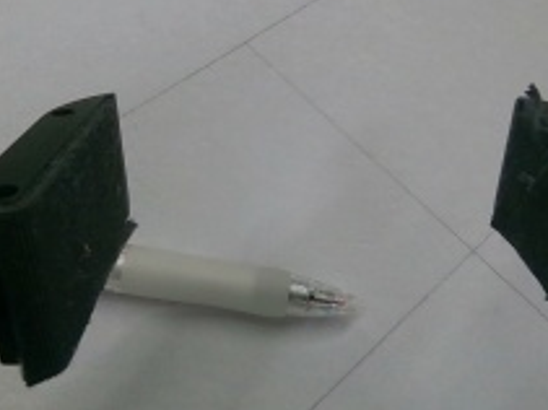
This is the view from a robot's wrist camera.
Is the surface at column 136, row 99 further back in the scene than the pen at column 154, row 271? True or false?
True
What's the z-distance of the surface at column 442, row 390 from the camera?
13.1 centimeters
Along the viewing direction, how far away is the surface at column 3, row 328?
8.0 centimeters
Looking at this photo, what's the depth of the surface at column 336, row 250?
14.6 centimeters
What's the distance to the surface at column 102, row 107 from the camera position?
9.8 centimeters
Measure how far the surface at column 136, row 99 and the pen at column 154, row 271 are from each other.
5.7 centimeters
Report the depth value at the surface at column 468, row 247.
14.8 centimeters
